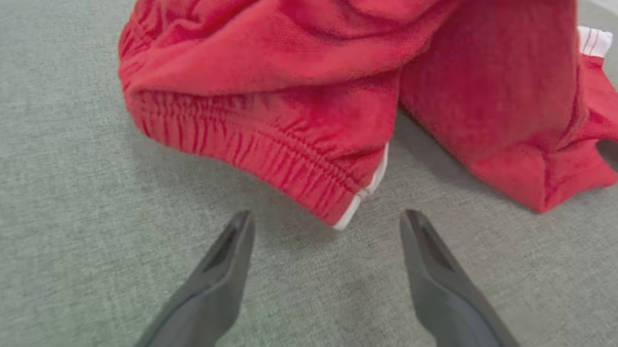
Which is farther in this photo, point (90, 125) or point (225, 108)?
point (90, 125)

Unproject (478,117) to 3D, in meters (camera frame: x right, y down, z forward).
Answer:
(0.070, -0.023, 0.150)

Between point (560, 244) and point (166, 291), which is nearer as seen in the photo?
point (166, 291)

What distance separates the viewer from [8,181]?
0.123 metres

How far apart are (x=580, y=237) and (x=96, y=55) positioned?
0.250 m

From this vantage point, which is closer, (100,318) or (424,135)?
(100,318)

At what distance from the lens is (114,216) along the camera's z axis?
121mm

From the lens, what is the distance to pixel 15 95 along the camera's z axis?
0.155 m

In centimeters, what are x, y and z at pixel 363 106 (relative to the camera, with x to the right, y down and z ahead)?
(1.6, -2.0, 11.0)

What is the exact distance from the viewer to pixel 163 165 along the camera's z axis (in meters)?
0.140

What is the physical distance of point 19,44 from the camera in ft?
0.608

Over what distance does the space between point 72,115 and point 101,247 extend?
68 mm

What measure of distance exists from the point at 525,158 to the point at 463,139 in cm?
2.8

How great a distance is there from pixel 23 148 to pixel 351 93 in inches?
4.74

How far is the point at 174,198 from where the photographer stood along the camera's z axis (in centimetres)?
13.1

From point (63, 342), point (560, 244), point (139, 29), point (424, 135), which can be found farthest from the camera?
point (424, 135)

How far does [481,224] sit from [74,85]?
19.0cm

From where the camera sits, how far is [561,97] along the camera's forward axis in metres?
0.130

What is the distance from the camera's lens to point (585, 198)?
18.1 cm

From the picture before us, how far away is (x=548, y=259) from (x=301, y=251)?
0.357ft

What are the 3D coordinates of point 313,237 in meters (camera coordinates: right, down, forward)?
(0.002, 0.023, 0.130)

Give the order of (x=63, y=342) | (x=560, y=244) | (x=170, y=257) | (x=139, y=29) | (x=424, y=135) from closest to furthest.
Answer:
(x=63, y=342)
(x=170, y=257)
(x=139, y=29)
(x=560, y=244)
(x=424, y=135)

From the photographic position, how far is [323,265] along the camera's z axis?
4.85 inches
